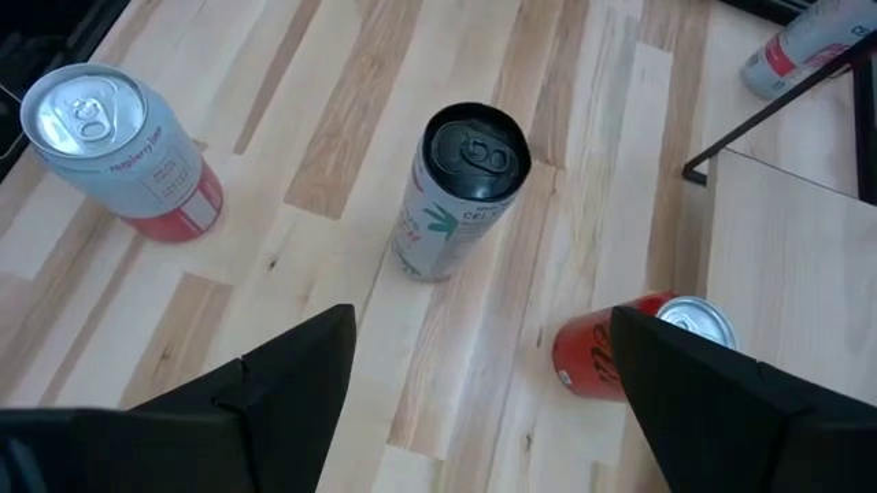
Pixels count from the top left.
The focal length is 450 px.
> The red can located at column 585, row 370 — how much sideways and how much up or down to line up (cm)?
right: 8 centimeters / down: 13 centimeters
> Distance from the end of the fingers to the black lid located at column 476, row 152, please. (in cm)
12 centimeters
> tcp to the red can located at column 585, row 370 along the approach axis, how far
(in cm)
16 centimeters
